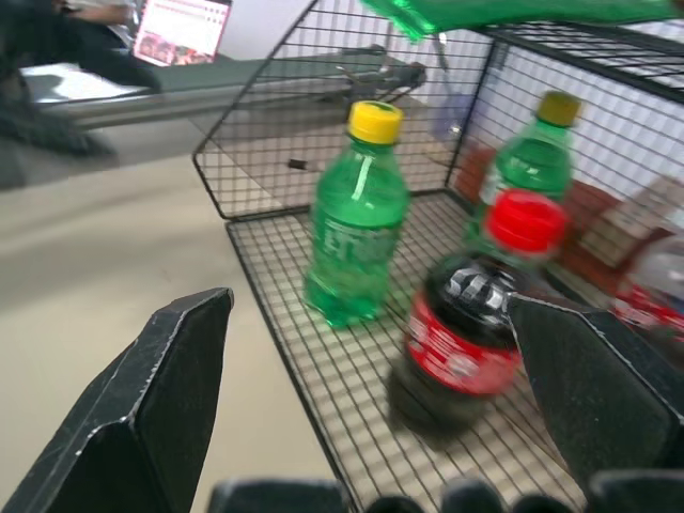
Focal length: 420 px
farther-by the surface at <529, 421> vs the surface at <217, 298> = 190 mm
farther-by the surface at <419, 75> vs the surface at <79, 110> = 263 mm
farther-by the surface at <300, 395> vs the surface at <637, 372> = 207 mm
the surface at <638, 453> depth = 63 mm
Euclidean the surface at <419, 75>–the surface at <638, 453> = 696 mm
